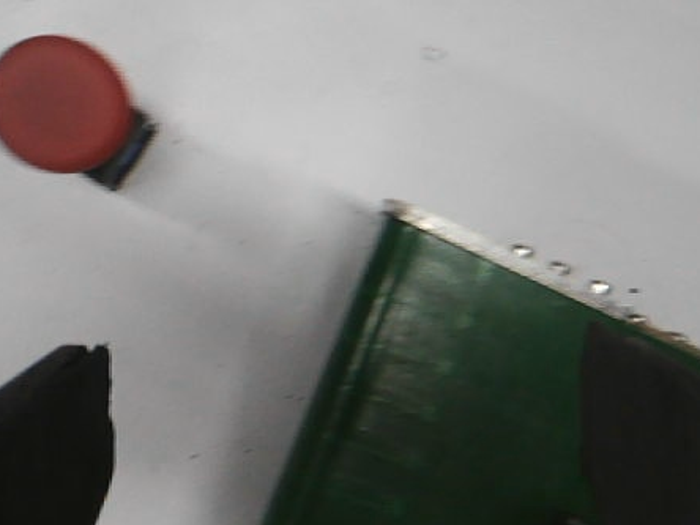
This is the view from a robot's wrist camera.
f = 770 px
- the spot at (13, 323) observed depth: 279 mm
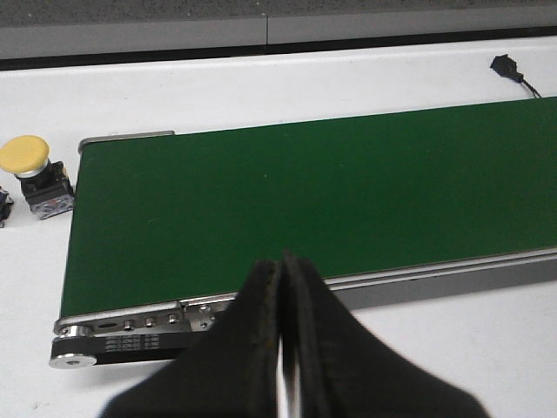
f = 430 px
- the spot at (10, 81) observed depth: 497 mm
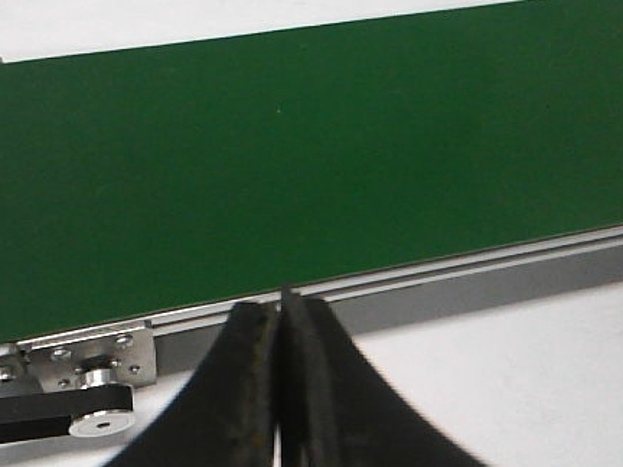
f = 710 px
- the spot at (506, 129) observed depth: 362 mm
